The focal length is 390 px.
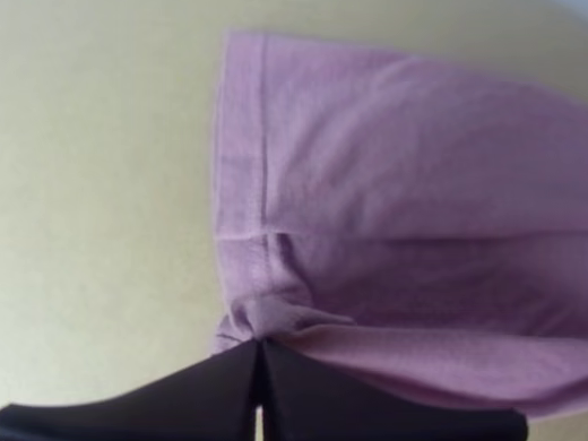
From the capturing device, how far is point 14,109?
0.202 metres

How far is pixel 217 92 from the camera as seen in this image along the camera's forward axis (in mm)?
223

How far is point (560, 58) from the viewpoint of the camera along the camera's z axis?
1.045 feet

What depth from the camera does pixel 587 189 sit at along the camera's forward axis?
0.805ft

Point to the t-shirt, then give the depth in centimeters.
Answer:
[443,153], 22.6 centimeters

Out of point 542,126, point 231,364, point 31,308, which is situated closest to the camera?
point 231,364

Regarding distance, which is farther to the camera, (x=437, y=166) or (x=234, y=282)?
(x=437, y=166)

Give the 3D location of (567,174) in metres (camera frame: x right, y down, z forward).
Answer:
(0.210, -0.039, 0.245)

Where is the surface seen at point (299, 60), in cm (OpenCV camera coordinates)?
(0.5, -10.5, 24.2)

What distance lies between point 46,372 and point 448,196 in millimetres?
234

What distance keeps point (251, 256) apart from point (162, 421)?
14.3 centimetres

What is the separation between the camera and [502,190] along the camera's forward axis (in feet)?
0.729

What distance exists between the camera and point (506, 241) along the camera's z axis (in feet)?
0.693

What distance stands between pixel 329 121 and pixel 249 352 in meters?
0.165

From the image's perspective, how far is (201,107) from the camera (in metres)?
0.218

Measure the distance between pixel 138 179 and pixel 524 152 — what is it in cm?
25.4

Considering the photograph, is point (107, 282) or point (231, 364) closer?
point (231, 364)

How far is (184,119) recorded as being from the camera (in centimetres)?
21.3
